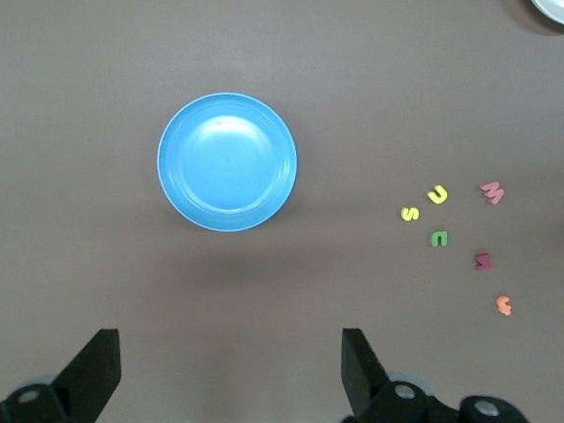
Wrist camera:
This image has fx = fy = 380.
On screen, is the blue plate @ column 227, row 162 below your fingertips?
No.
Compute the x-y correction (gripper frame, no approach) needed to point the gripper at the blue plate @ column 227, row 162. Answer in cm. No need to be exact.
It's 3 centimetres left and 7 centimetres up in the gripper's frame.
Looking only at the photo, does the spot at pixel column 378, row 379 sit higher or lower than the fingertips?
In the photo, the spot at pixel column 378, row 379 appears lower than the fingertips.
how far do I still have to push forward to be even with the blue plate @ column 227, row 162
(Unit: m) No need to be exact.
About 0.40 metres along the axis.
